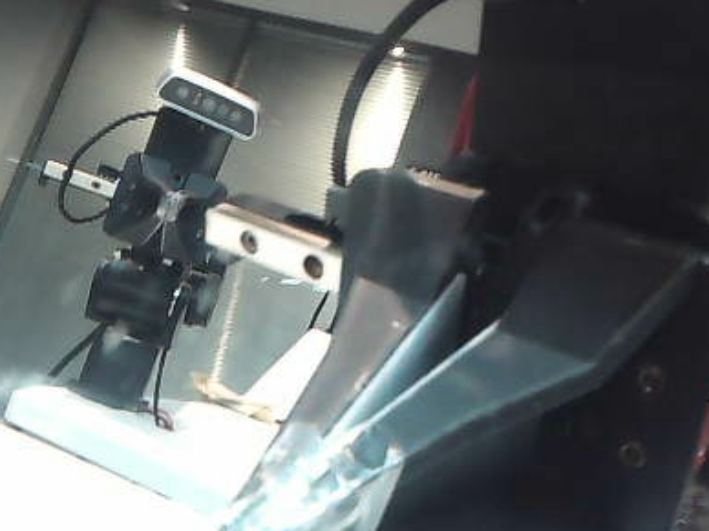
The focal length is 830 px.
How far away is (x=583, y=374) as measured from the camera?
0.132m

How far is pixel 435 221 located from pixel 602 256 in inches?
1.20

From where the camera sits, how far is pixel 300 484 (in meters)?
0.119

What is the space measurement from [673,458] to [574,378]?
0.031m

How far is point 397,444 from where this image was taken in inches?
5.00

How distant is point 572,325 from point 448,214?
0.110 ft

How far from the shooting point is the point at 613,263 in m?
0.145

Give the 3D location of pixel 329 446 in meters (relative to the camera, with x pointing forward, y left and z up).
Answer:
(0.126, 0.004, -0.027)

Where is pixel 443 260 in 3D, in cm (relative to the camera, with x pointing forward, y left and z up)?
(15.6, -1.6, 0.1)

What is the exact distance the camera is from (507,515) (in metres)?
0.152

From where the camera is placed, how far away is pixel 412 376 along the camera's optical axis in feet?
0.472

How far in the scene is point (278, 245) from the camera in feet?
0.649

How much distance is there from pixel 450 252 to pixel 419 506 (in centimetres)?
4.6

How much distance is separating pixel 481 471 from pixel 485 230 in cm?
4.6

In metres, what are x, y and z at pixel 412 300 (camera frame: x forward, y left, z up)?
(0.153, -0.010, -0.006)

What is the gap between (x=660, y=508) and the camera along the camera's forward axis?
15.2 centimetres

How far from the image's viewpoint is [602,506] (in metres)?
0.158

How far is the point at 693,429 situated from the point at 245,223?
0.107 metres
